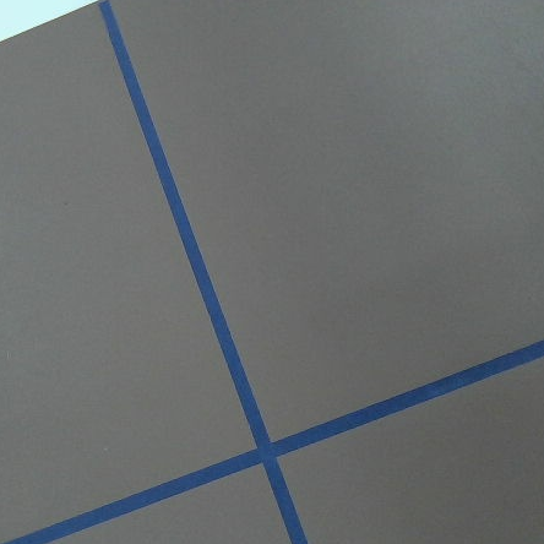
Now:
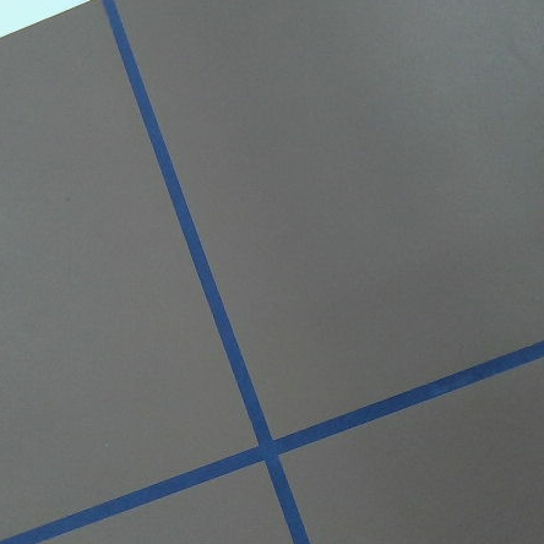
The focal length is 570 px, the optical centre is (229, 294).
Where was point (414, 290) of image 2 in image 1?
[411, 292]
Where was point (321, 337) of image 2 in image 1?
[319, 339]
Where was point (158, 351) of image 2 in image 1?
[157, 354]
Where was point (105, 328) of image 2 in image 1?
[104, 332]
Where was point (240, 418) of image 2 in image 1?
[239, 420]
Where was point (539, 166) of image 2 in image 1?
[535, 166]
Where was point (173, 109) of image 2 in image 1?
[170, 113]
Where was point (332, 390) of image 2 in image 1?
[330, 392]
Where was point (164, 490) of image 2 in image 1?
[164, 493]
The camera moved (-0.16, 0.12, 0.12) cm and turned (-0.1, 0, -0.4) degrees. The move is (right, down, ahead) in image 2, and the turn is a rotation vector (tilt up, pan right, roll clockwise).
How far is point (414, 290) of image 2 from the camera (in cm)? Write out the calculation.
Match in image 1: (411, 292)
Lens distortion: small
With the camera's turn undone = (411, 292) rotated by (0.1, 0, 0.4) degrees = (411, 292)
Parallax in x = 411 - 414 = -3 px, too small to triangulate
Estimated depth: about 40.0 cm
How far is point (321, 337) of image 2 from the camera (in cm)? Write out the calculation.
Match in image 1: (319, 339)
Lens distortion: small
With the camera's turn undone = (319, 339) rotated by (0.1, 0, 0.4) degrees = (319, 339)
Parallax in x = 319 - 321 = -2 px, too small to triangulate
Estimated depth: about 40.1 cm
